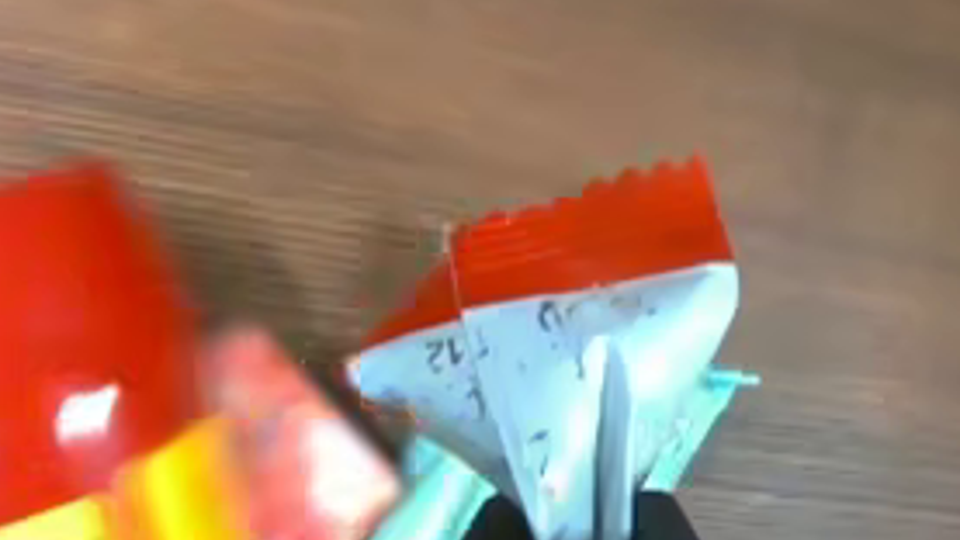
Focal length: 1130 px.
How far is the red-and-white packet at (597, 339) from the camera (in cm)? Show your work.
True size: about 2.9 cm
Edges: (468, 458), (721, 226)
Size in pixels = sqrt((721 - 468)^2 + (458 - 226)^2) = 343 px
Distance from the camera = focal length * true size / size in pixels = 1130 * 2.9 / 343 = 9.6 cm
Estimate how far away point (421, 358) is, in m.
0.09
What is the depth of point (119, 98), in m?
0.26
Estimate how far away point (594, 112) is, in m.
0.31
